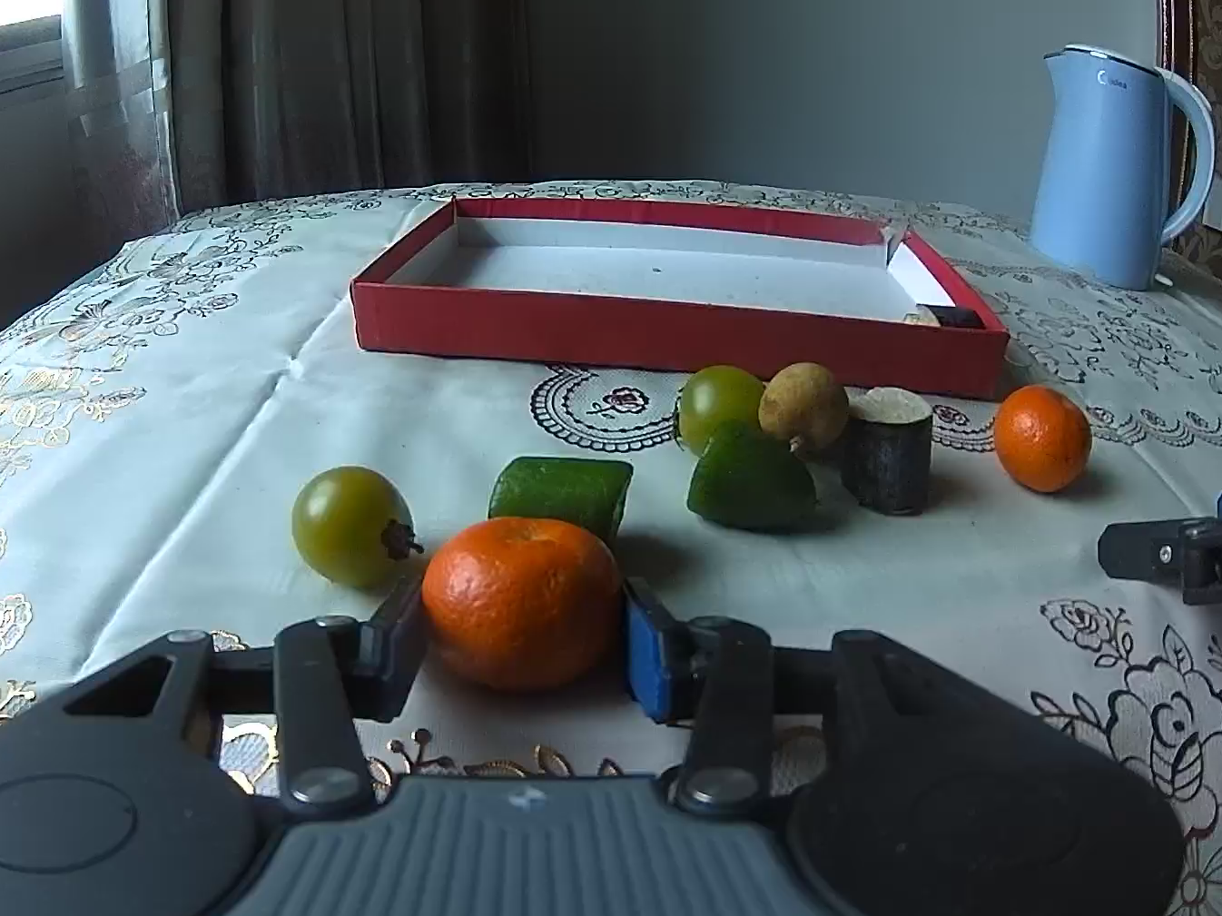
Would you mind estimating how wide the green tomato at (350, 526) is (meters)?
0.033 meters
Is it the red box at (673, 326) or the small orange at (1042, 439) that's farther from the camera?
the red box
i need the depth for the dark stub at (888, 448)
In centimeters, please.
19.8 centimeters
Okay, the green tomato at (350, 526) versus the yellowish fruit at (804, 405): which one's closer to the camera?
the green tomato
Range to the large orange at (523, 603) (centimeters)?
13.5 centimeters
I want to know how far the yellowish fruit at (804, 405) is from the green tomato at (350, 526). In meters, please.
0.138 meters
